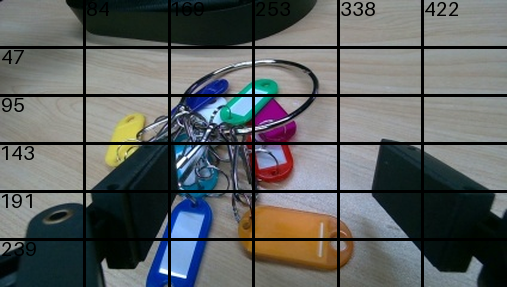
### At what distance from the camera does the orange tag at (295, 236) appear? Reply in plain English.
It's roughly 4.3 inches from the lens.

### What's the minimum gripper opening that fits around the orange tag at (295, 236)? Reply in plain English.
Maybe 0.9 inches.

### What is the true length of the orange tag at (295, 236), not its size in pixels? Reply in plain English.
Around 1.9 inches, longest side.

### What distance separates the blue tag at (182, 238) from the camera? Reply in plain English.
Looks like 4.7 inches.

